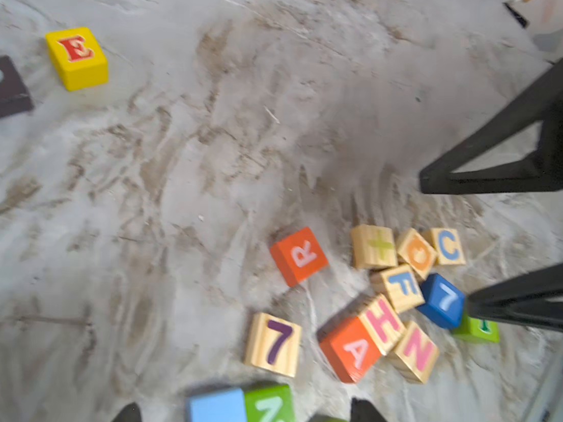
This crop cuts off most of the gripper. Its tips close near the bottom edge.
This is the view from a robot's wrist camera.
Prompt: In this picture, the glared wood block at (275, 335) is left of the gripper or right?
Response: right

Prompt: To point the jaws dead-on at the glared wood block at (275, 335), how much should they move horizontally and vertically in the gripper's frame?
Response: 0.6 in to the right and 2.6 in down

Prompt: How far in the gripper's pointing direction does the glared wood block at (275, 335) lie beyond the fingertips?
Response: 3.9 in

